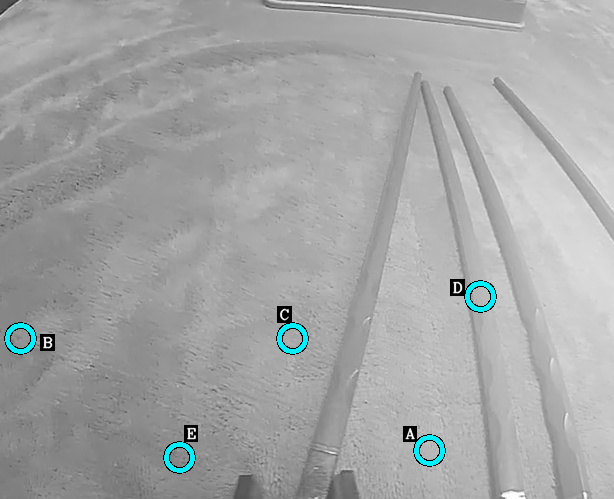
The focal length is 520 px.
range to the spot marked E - 5 in
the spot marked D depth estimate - 6 in
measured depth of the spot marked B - 5 in
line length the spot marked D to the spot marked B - 6 in
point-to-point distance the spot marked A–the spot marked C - 2 in
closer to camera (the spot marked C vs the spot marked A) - the spot marked A
